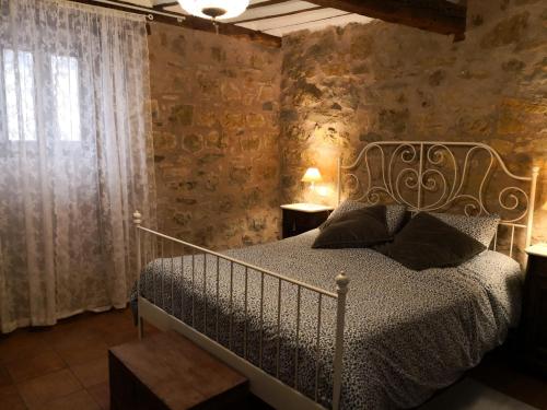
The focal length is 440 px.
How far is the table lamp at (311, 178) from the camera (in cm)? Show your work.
Endpoints: (320, 171), (308, 187)
Actual span ≈ 18.5 cm
Span in the image = √((320 − 308)² + (187 − 171)²) = 20 px
Distance = focal length × actual span ÷ span in the image = 440 × 18.5 ÷ 20 = 407.0 cm
